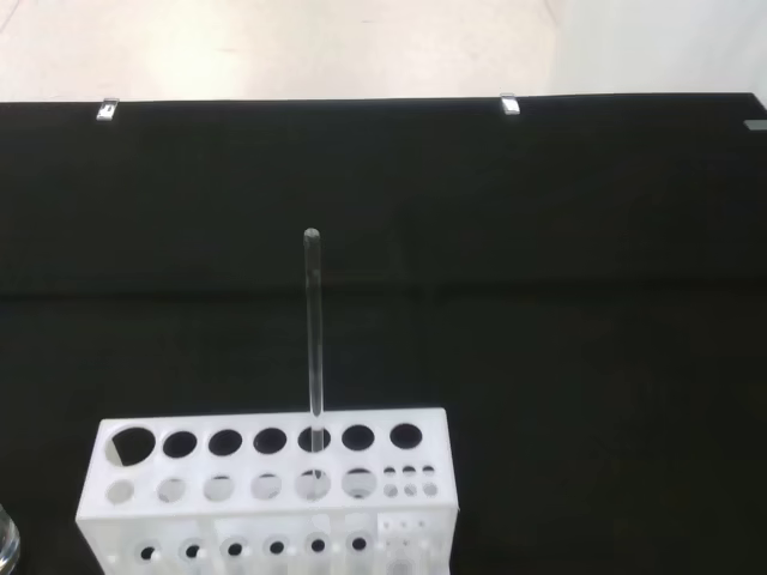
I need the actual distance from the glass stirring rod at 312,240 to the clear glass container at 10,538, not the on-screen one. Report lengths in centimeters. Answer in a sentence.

The estimated distance from the clear glass container at 10,538 to the glass stirring rod at 312,240 is 31.4 centimeters.

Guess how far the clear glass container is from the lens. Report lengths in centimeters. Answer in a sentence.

From the lens, the clear glass container is about 49.9 centimeters away.

